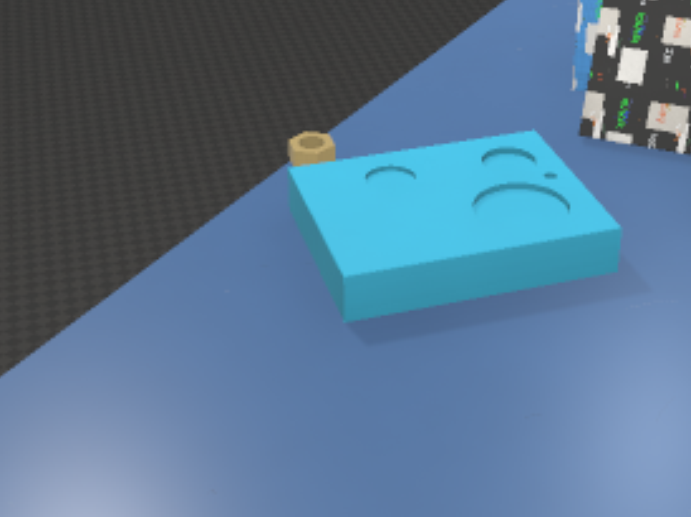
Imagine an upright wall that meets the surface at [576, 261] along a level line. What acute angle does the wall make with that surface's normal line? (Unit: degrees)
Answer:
90 degrees
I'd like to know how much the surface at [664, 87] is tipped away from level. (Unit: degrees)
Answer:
64 degrees
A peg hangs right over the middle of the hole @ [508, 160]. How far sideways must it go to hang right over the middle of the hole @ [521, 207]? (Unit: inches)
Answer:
2 in
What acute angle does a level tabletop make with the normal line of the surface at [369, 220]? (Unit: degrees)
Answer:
90 degrees
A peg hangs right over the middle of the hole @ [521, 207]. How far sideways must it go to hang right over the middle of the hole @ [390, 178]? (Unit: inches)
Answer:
3 in
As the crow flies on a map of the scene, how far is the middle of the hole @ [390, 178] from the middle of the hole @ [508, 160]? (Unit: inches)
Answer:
3 in
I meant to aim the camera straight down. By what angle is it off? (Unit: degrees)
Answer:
57 degrees
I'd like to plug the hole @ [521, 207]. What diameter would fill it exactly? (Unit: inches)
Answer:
2 in
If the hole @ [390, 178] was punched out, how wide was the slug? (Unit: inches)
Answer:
1 in
